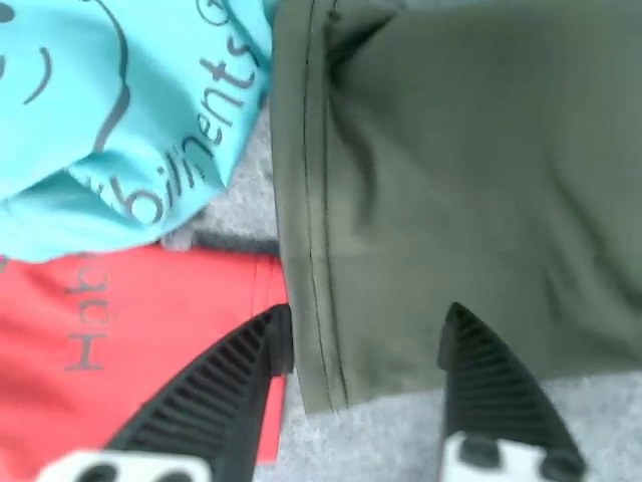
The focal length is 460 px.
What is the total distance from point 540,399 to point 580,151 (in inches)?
4.68

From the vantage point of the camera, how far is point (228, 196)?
17.5cm

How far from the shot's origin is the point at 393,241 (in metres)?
0.183

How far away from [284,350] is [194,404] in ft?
0.120

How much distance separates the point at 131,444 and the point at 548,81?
0.169m

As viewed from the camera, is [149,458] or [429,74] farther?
[429,74]

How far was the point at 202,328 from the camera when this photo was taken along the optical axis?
0.189 meters

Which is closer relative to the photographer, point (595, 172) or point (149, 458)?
point (149, 458)

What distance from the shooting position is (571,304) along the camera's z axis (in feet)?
0.658

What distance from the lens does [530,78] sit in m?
0.163

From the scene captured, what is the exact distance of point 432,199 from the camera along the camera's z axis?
0.588 feet

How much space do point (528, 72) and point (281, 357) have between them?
13.0 centimetres

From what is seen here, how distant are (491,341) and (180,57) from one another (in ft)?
0.390

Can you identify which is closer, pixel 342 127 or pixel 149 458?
pixel 149 458

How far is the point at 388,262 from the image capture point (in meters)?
0.187

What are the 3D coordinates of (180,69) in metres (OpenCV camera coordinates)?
(-0.040, -0.052, 0.142)

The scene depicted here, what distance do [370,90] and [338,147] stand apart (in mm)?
23

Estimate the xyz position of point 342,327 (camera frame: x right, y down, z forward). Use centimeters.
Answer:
(1.4, 3.8, 19.5)

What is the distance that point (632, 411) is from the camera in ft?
0.762

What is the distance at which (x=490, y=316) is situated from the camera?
7.81 inches

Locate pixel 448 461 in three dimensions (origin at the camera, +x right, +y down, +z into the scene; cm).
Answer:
(2.2, 3.6, 7.5)
